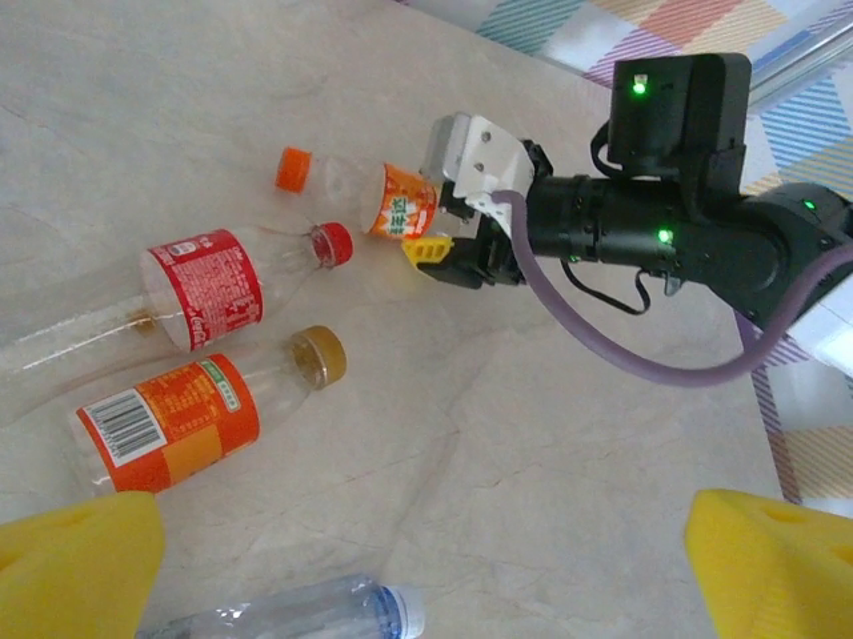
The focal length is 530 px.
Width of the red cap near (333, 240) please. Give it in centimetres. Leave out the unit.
2.5
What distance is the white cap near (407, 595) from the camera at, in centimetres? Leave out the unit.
32.6
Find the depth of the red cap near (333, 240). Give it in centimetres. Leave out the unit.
35.2
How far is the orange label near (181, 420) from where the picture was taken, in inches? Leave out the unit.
10.2
